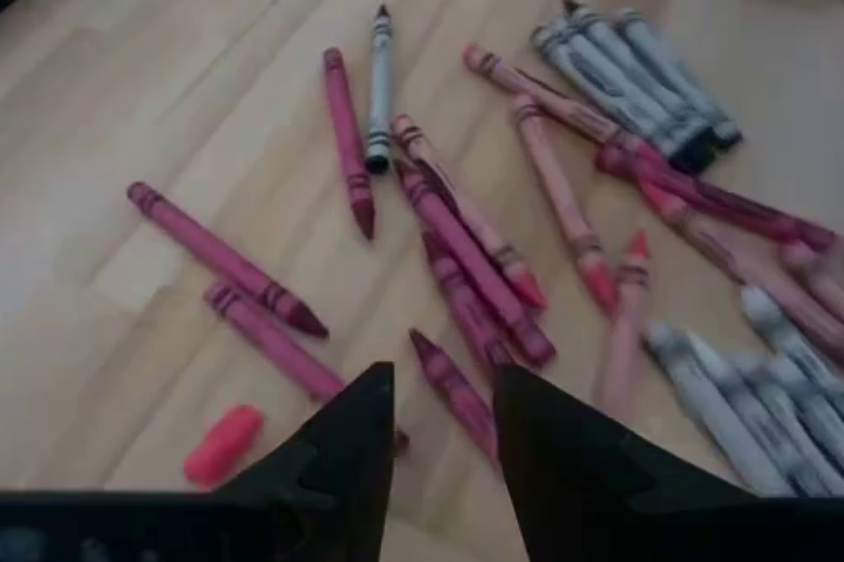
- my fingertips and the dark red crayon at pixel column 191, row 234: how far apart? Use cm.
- 11.7 cm
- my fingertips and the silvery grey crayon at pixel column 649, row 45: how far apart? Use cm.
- 18.8 cm
